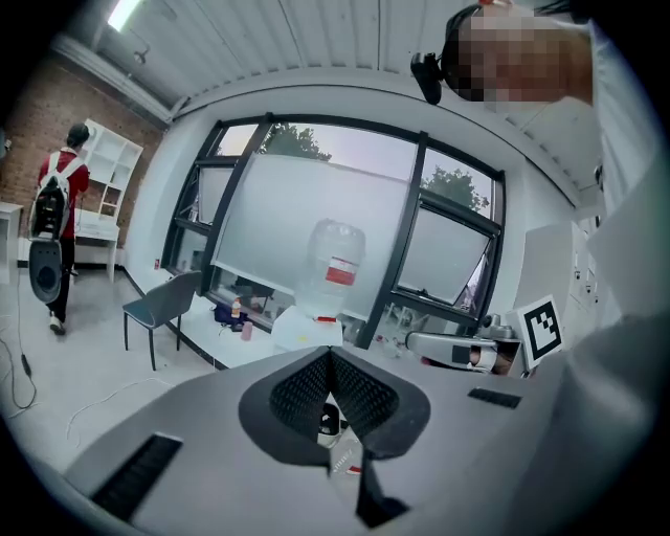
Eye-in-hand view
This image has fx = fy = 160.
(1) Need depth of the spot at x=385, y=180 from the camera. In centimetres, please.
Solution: ~122.0 centimetres
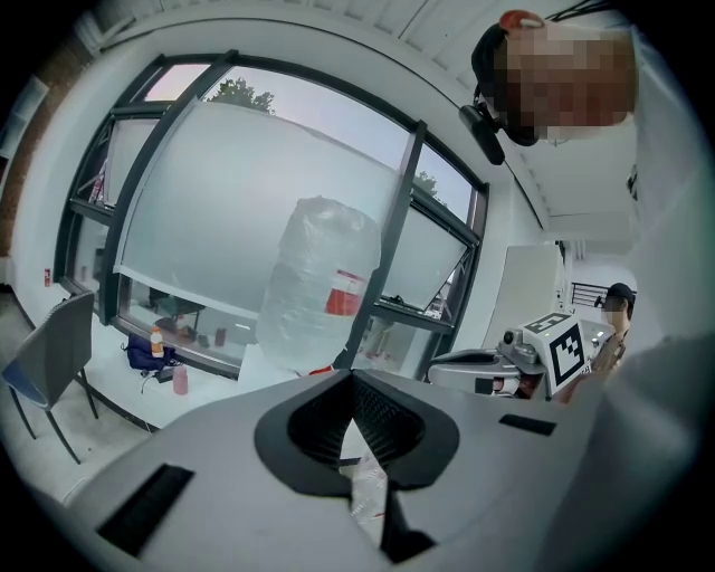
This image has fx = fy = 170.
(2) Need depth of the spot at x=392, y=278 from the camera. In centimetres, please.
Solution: ~128.6 centimetres
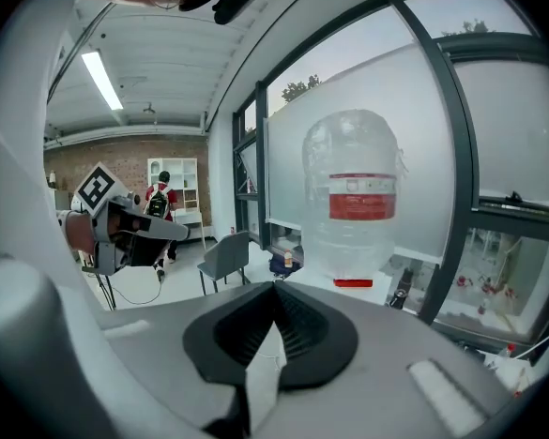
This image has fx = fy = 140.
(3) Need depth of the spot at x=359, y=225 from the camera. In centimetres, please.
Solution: ~27.2 centimetres
